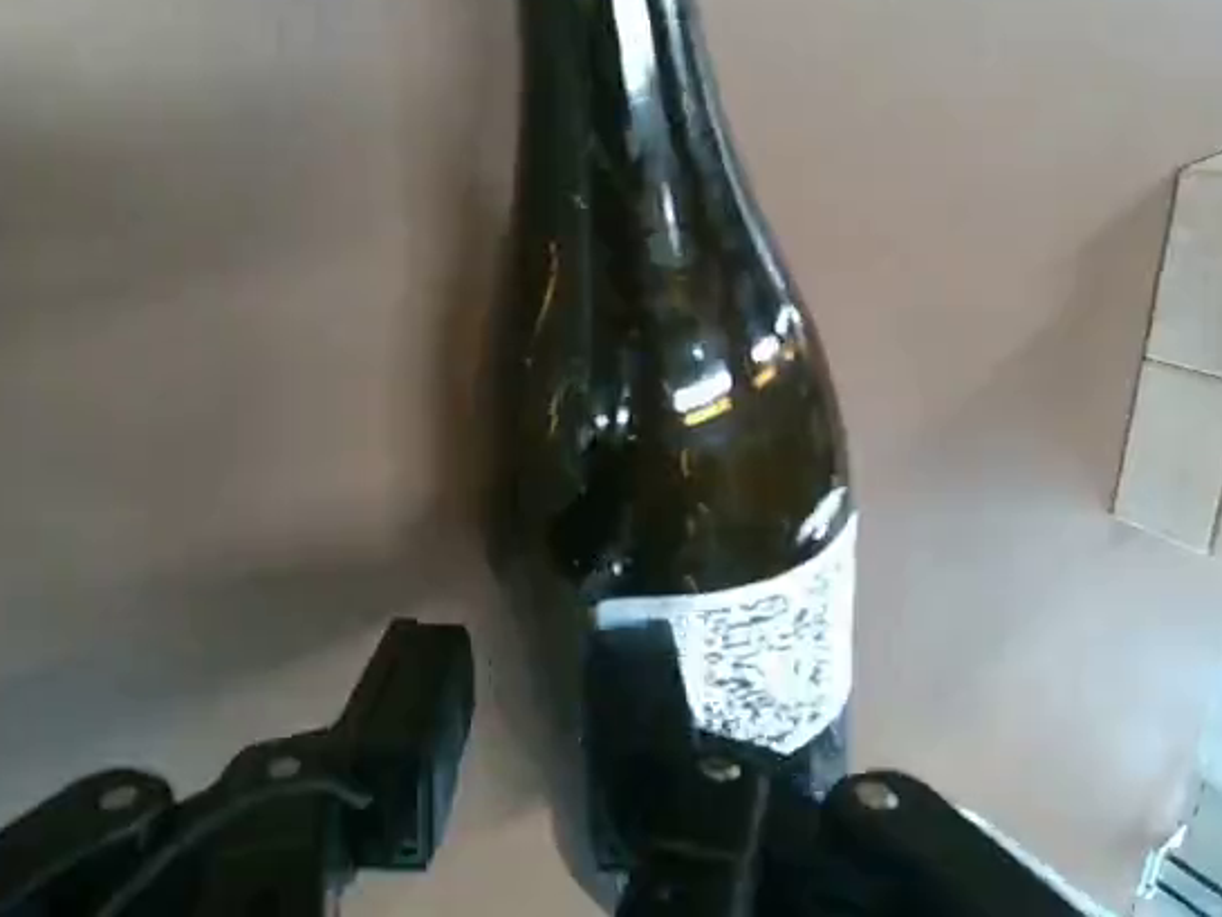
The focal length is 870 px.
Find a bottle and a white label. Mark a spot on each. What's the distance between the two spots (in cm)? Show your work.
Bottle: at (671, 445), depth: about 16.0 cm
White label: at (765, 649), depth: about 17.1 cm
Gap in the image plane: about 4.6 cm
Depth gap = 17.1 - 16.0 = 1.1 cm
Straight-line distance = sqrt(gap in the image plane^2 + depth gap^2) = sqrt(4.6^2 + 1.1^2) = 4.7 cm
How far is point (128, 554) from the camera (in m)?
0.18
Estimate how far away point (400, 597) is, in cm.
22.3
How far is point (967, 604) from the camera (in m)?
0.42
